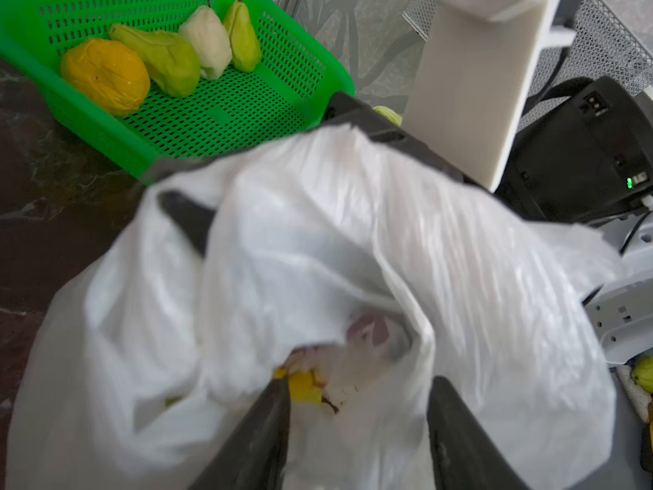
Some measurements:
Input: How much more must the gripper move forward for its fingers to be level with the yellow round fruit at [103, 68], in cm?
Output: About 26.8 centimetres, forward only.
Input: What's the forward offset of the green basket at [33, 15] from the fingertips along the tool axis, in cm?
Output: Something like 25.4 centimetres.
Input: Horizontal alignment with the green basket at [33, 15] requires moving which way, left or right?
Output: The green basket at [33, 15]? left.
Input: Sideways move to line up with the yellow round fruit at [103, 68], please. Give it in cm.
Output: 25.7 centimetres left, more or less.
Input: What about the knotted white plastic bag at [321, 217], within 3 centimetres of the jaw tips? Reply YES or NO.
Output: NO.
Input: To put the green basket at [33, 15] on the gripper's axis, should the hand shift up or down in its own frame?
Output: Shift up.
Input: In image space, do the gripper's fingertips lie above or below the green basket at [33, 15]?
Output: In the photo, the gripper's fingertips are below the green basket at [33, 15].
